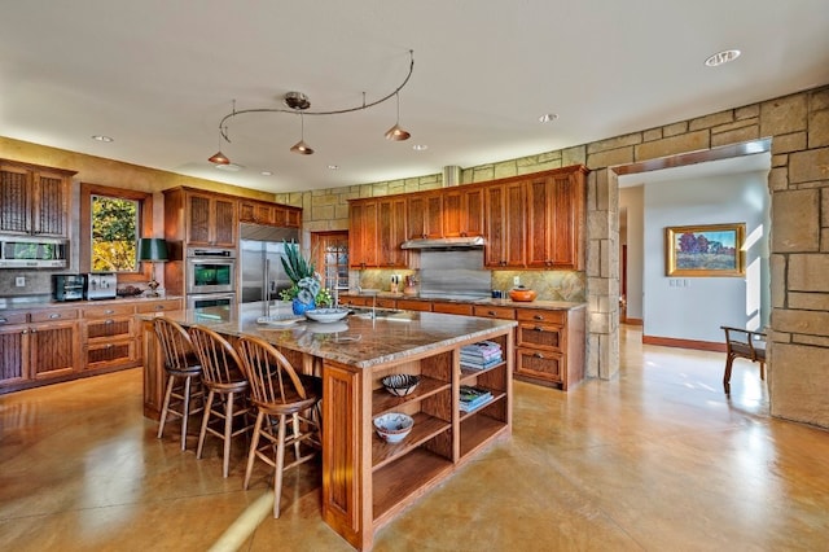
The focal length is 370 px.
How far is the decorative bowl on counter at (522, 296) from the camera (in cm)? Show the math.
Edge pixels: (509, 295), (536, 295)
Actual size ~ 33.2 cm
Size in the image = 536 - 509 = 27 px
Distance = focal length * actual size / size in the image = 370 * 33.2 / 27 = 455.0 cm
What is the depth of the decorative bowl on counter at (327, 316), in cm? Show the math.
Edge pixels: (305, 315), (349, 313)
Actual size ~ 32.9 cm
Size in the image = sqrt((349 - 305)**2 + (315 - 313)**2) = 44 px
Distance = focal length * actual size / size in the image = 370 * 32.9 / 44 = 276.7 cm
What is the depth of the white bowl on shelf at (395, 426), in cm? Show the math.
Edge pixels: (373, 424), (413, 424)
Actual size ~ 24.2 cm
Size in the image = 413 - 373 = 40 px
Distance = focal length * actual size / size in the image = 370 * 24.2 / 40 = 223.8 cm
